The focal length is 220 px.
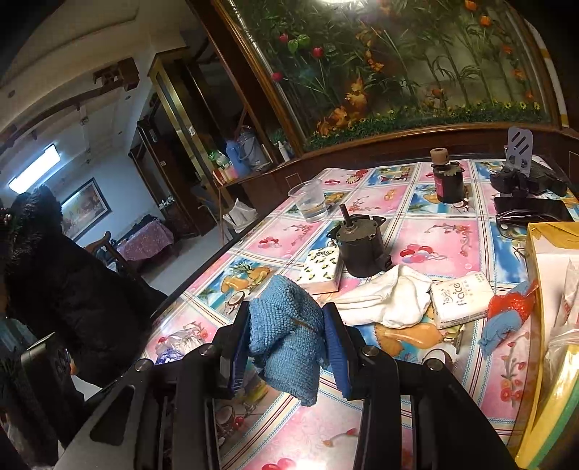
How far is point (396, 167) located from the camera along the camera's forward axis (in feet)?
1.803

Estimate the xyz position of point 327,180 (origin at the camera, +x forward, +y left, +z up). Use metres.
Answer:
(0.648, -0.128, 0.211)

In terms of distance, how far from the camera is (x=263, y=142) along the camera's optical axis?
1.666m

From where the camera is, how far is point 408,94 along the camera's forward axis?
879mm

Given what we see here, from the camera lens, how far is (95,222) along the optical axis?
131.82 inches

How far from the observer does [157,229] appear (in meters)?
3.383

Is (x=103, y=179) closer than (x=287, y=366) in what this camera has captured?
No

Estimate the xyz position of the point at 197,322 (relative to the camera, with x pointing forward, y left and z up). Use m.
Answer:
(0.346, 0.150, -0.123)

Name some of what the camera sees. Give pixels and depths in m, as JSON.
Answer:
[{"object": "blue knitted cloth", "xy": [286, 333], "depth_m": 0.095}]

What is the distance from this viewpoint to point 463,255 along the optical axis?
0.214 meters

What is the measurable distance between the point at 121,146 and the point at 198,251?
3350 millimetres

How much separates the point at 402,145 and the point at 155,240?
146.01 inches

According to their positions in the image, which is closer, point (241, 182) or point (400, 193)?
point (400, 193)

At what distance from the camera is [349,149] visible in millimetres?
1260

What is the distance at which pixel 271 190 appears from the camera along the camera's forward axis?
5.616 feet

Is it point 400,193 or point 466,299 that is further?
point 400,193

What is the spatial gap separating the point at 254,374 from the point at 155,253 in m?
3.783

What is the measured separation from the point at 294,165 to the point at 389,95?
0.872 meters
